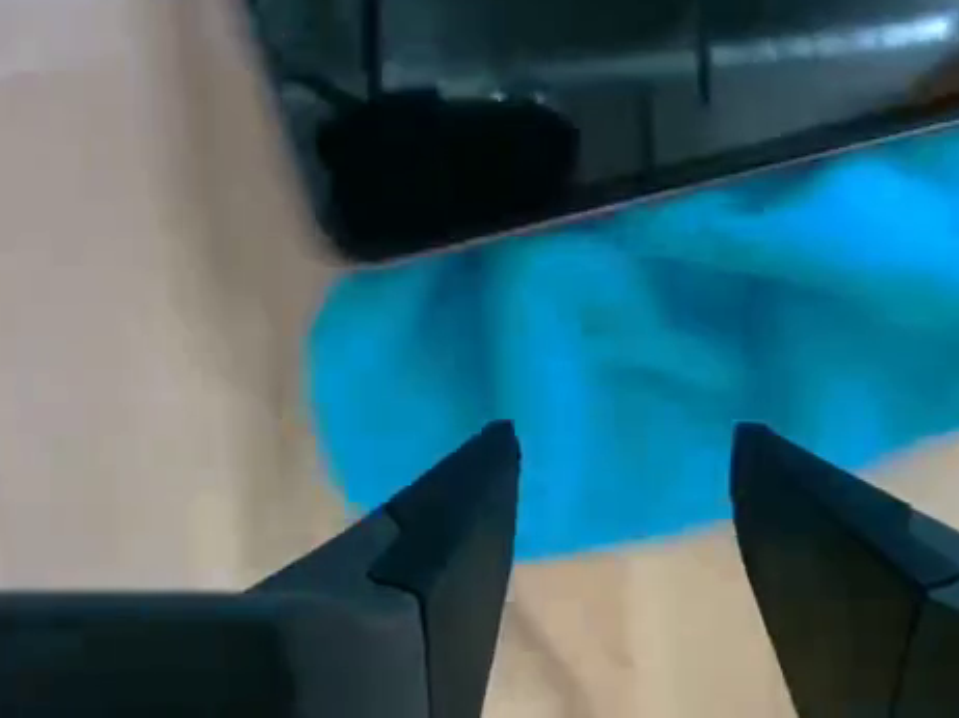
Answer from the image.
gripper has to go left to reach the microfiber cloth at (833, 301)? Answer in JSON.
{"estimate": false}

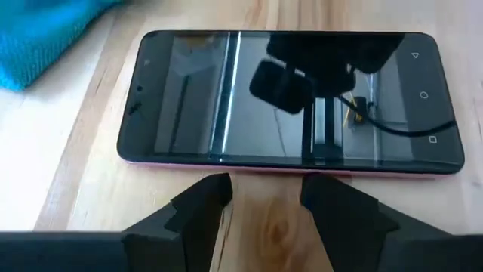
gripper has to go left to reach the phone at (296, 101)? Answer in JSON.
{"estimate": false}

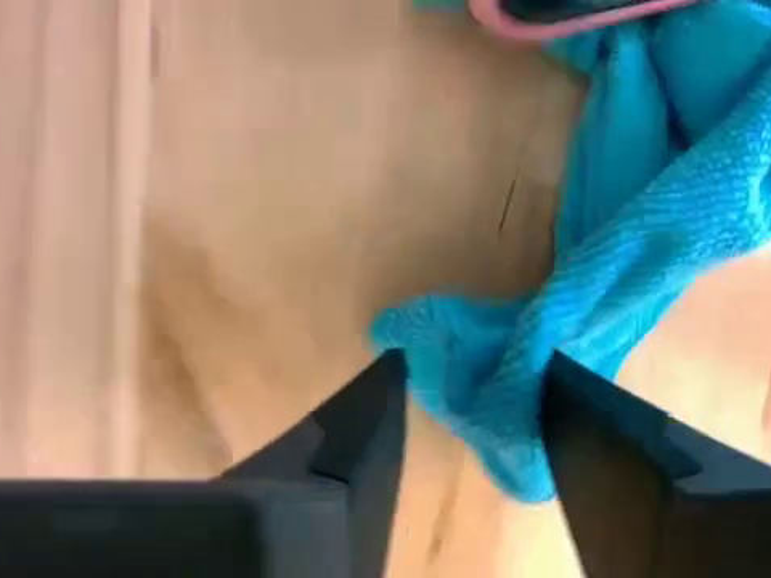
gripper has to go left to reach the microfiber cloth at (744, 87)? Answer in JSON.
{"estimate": false}

